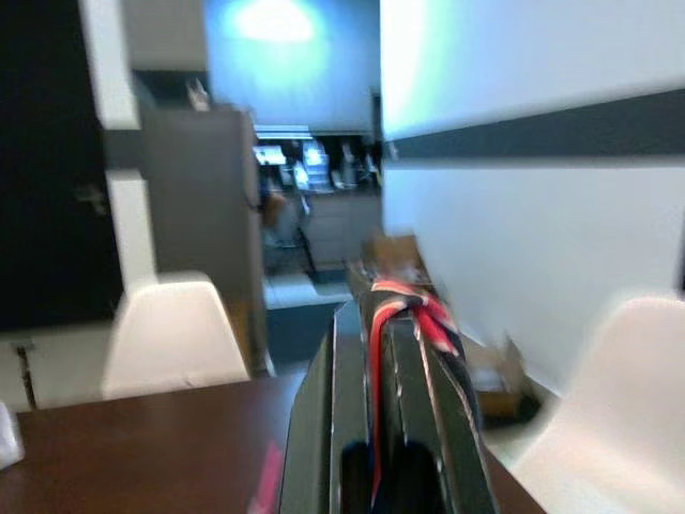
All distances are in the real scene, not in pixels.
How far is it from the spot at pixel (348,310) over to the spot at pixel (415,342)? Roughly is fine. -> 0.02 m
i need the depth for the spot at pixel (412,411)
Roughly is fine. -> 0.07 m
Along the viewing direction, how far away is the spot at pixel (348,313)? Roughly is fine. -> 0.09 m
